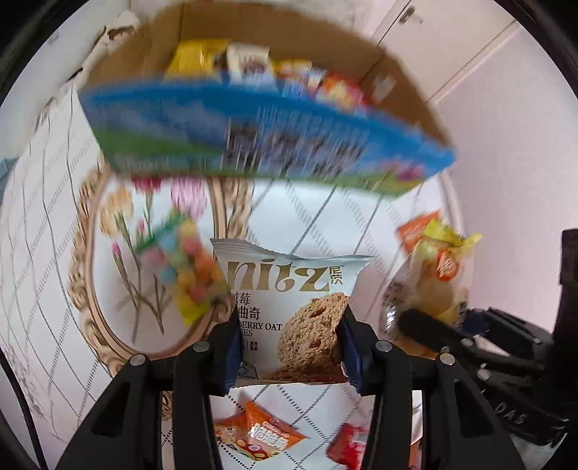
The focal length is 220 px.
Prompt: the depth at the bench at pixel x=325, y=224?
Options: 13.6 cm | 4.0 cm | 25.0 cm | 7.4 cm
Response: 25.0 cm

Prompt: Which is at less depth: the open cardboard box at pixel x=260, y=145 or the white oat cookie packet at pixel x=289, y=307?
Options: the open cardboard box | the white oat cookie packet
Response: the white oat cookie packet

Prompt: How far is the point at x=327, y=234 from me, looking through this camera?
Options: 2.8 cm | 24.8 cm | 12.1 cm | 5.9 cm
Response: 24.8 cm

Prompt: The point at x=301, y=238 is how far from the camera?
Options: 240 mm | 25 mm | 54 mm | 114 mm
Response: 240 mm

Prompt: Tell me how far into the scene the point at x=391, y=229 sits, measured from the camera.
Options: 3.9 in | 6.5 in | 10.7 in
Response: 10.7 in

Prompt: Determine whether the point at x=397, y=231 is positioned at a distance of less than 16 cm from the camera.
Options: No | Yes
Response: No

